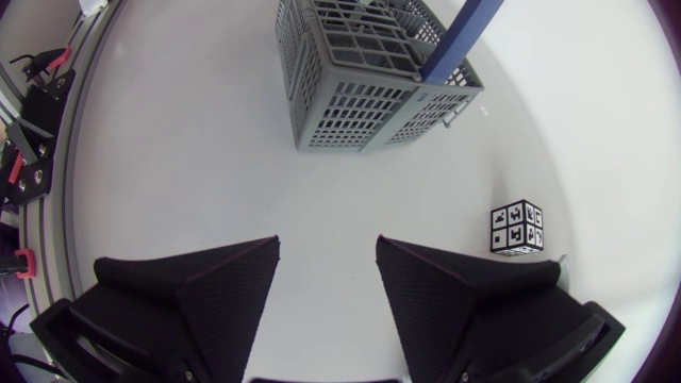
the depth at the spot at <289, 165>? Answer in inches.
Approx. 8.9 in.
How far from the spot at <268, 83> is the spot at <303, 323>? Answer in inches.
Approx. 9.7 in.
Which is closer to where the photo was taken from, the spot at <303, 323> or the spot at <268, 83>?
The spot at <303, 323>.
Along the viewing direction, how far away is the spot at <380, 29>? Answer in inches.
Approx. 6.0 in.
